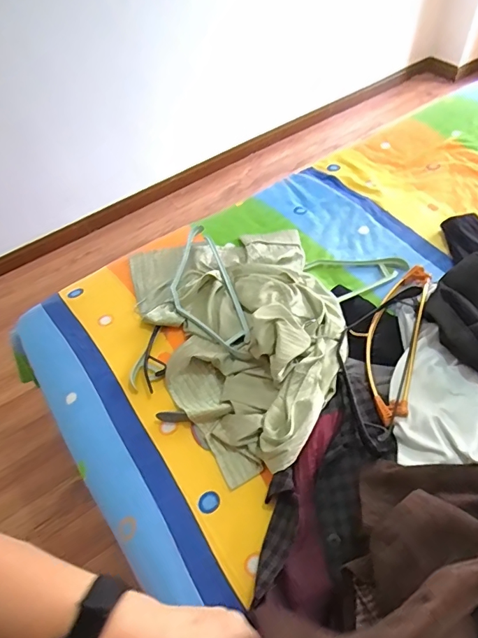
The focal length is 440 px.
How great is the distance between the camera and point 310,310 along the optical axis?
2.948 feet

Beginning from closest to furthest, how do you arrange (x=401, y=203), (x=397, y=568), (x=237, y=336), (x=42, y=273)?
(x=397, y=568) → (x=237, y=336) → (x=401, y=203) → (x=42, y=273)

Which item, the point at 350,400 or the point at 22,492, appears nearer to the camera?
the point at 350,400

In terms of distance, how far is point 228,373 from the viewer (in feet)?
2.755

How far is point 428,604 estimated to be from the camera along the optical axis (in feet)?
1.279

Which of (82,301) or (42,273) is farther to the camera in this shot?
(42,273)

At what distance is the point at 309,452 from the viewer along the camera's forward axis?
71.8cm

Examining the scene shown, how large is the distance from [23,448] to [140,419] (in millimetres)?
744

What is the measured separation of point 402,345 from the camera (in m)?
0.863

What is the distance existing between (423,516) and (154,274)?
28.62 inches

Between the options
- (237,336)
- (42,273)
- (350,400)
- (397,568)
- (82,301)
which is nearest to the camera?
(397,568)

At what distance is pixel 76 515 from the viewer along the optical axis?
124.2 cm

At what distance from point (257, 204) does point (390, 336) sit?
1.641 feet

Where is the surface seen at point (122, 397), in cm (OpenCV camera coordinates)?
(-23.4, 15.7, 87.1)

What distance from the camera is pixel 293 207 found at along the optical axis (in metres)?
1.154

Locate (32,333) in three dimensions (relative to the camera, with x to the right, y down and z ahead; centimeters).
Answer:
(-45.4, 3.2, 95.7)

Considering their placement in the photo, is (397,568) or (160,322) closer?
(397,568)

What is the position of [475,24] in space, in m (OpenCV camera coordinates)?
(1.194, -1.483, 2.295)

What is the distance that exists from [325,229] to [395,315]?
29.7 centimetres

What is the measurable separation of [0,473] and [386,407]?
116.8 centimetres

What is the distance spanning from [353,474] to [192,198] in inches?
63.09

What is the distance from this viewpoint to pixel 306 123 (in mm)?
2251

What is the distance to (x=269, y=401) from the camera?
0.798 m
